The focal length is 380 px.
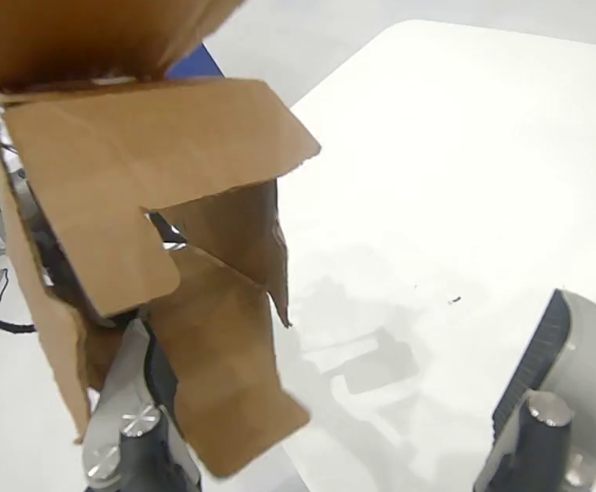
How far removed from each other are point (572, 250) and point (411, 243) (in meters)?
0.15

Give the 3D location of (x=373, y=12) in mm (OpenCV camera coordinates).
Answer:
(487, -1449, 2455)

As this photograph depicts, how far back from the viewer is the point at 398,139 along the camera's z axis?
0.51 metres

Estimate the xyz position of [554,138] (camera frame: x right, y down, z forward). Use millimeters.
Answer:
(283, -120, 403)

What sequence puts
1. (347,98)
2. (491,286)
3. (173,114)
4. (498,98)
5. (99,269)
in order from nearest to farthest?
1. (99,269)
2. (173,114)
3. (491,286)
4. (498,98)
5. (347,98)

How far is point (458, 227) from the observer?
38.7 cm

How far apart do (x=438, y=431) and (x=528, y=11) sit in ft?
7.10

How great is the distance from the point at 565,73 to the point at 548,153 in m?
0.14

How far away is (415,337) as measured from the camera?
1.090 ft

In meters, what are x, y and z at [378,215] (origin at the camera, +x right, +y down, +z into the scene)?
(0.099, -0.037, 0.445)

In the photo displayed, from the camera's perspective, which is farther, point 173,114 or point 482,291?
point 482,291

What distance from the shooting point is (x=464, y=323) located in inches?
12.63

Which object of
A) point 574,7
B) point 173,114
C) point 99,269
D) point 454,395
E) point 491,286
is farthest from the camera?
point 574,7

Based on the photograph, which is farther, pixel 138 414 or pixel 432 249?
pixel 432 249

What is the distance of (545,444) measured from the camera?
0.209ft

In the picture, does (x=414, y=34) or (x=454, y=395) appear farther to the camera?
(x=414, y=34)

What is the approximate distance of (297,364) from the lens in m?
0.37

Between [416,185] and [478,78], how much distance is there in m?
0.20

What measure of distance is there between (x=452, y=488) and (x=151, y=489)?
0.26 metres

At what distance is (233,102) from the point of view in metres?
0.13

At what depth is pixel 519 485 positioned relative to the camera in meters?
0.06

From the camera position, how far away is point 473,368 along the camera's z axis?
29.3cm

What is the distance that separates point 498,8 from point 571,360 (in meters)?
2.37
